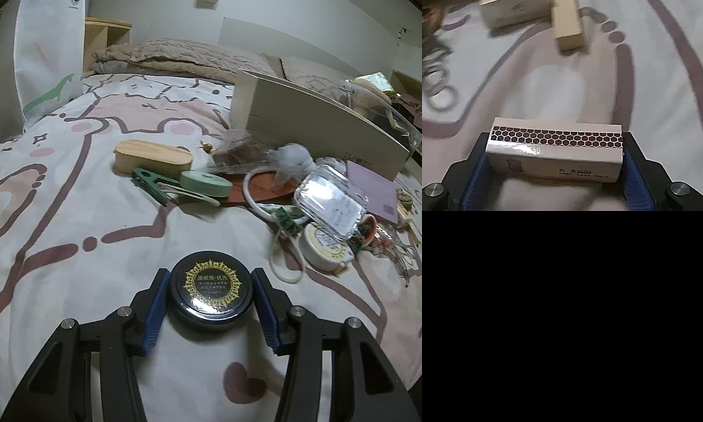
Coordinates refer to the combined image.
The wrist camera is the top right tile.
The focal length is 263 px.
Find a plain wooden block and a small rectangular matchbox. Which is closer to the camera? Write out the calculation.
Plain wooden block: pixel (566, 17), depth ≈ 17.8 cm
Small rectangular matchbox: pixel (554, 151), depth ≈ 9.9 cm
Depths: 9.9 < 17.8
Answer: small rectangular matchbox
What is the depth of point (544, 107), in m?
0.139
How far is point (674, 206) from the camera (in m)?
0.069
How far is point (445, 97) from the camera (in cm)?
15.7
